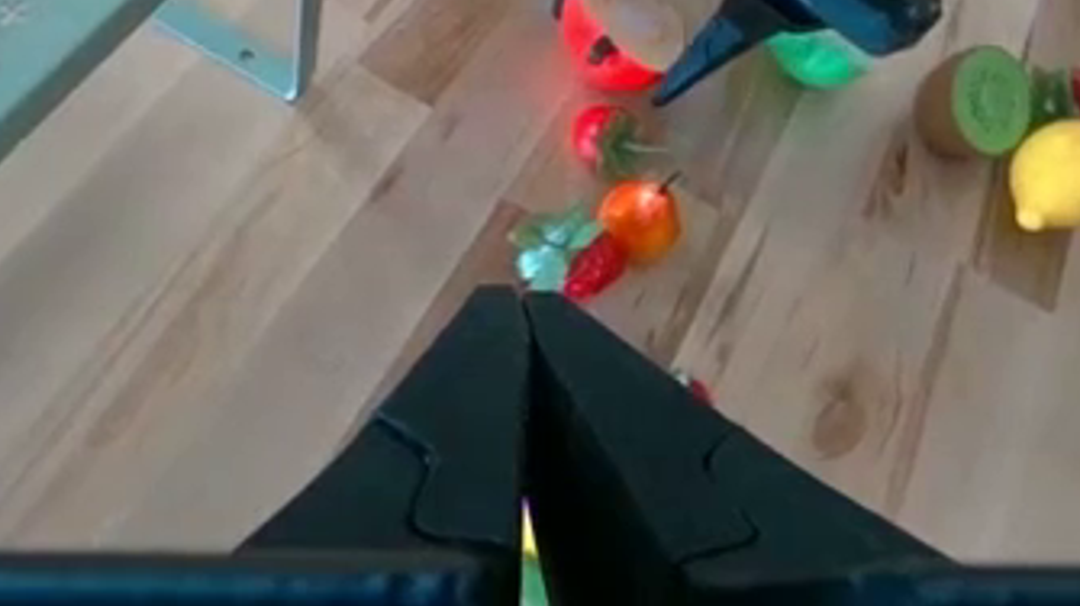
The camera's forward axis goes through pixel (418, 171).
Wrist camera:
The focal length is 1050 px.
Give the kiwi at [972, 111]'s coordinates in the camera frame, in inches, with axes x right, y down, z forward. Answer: (9.4, -1.0, 17.5)
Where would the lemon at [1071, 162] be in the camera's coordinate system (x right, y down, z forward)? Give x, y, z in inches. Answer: (10.7, -0.1, 16.9)
